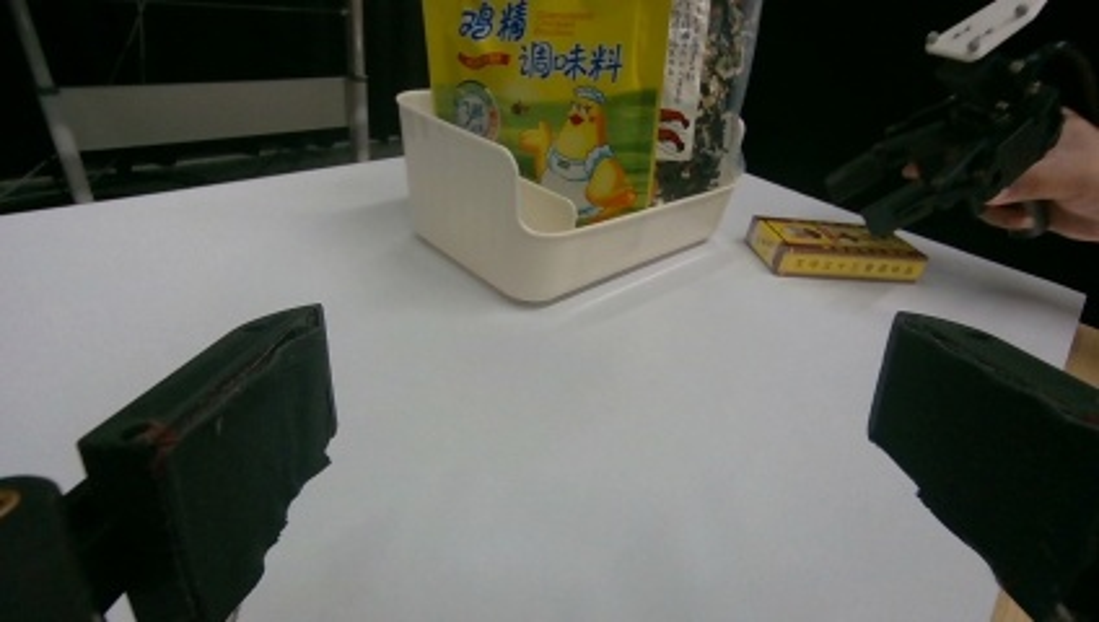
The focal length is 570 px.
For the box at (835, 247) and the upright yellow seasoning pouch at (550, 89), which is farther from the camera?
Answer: the box
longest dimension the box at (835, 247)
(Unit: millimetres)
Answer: 133 millimetres
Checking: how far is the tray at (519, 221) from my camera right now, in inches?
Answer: 11.6 inches
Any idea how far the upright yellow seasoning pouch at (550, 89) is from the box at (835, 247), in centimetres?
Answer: 24.6 centimetres
